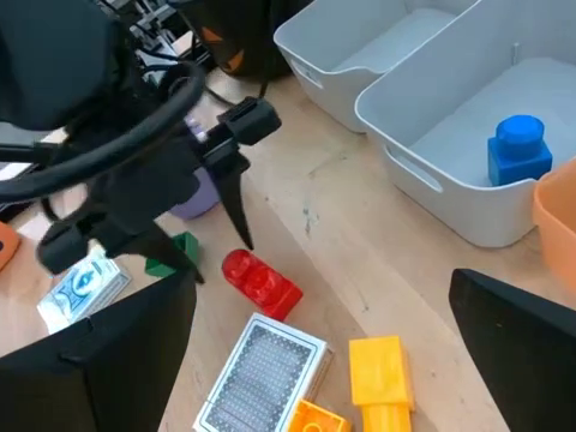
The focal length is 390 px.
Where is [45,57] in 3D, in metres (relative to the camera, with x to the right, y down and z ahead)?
(-0.099, -0.065, 0.156)

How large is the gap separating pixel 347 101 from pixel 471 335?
286mm

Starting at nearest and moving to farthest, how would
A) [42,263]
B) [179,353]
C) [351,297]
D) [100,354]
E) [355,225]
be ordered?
[100,354] → [179,353] → [42,263] → [351,297] → [355,225]

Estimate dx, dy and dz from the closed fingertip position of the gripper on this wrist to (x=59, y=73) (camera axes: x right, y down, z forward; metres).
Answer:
(-0.105, -0.079, 0.052)

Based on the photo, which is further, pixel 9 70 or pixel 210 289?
pixel 210 289

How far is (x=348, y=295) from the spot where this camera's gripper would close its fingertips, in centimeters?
19.4

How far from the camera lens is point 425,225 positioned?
0.993ft

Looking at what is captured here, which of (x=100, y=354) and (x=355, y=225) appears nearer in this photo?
(x=100, y=354)

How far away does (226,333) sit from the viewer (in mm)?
320

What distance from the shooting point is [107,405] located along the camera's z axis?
0.210 ft

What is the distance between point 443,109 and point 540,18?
0.336 feet

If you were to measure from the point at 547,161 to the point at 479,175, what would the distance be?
0.057 meters

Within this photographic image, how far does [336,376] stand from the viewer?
26.4 cm

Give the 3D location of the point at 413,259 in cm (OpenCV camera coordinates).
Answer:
(9.4, 3.3, 29.0)

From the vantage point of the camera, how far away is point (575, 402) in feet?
0.217

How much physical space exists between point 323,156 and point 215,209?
0.126 meters

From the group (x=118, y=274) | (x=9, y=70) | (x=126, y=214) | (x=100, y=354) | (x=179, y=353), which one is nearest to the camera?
(x=100, y=354)

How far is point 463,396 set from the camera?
0.228m

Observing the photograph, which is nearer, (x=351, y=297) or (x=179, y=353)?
(x=179, y=353)

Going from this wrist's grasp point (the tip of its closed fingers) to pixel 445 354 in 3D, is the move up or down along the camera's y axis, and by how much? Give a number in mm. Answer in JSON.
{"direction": "down", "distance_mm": 69}

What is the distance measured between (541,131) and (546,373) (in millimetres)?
220

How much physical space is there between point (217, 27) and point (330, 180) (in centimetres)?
22.1

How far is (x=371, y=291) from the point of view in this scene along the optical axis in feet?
0.949

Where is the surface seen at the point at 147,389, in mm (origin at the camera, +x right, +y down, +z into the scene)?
(-28, 35, 77)

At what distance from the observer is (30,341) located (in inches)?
16.23

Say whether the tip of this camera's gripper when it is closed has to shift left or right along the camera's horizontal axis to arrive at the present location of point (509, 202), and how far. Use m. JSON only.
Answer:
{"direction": "right", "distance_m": 0.116}

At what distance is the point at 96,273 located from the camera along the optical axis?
15.82 inches
